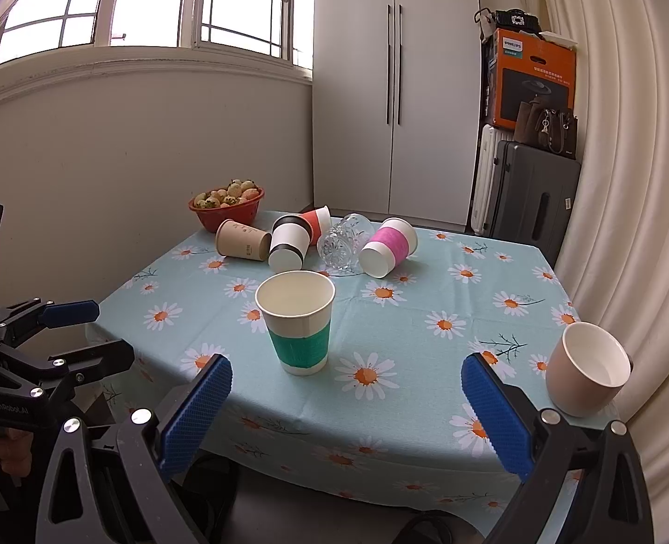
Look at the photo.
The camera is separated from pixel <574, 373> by eighteen centimetres.
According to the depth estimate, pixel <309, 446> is twenty-six centimetres from the camera.
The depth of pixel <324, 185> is one hundred eighty-three centimetres.
